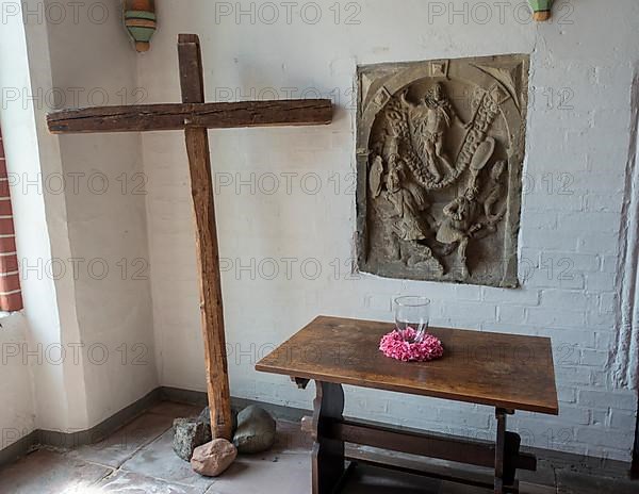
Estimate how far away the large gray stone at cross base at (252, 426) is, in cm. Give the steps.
Endpoints: (253, 404), (253, 454)
Real size ~ 25.6 cm
Size in the image = 454 - 404 = 50 px
Focal length ~ 550 px
Distance from the camera = focal length * real size / size in the image = 550 * 25.6 / 50 = 281.6 cm
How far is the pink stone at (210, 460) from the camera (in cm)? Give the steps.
Endpoints: (191, 458), (236, 458)
Real size ~ 21.5 cm
Size in the image = 236 - 191 = 45 px
Distance from the camera = focal length * real size / size in the image = 550 * 21.5 / 45 = 262.8 cm
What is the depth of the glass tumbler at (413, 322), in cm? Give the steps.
Endpoints: (411, 295), (411, 343)
Real size ~ 19.0 cm
Size in the image = 343 - 295 = 48 px
Distance from the camera = focal length * real size / size in the image = 550 * 19.0 / 48 = 217.7 cm
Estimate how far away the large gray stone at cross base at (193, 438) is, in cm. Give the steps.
Endpoints: (188, 417), (188, 462)
Real size ~ 22.6 cm
Size in the image = 462 - 417 = 45 px
Distance from the camera = focal length * real size / size in the image = 550 * 22.6 / 45 = 276.2 cm
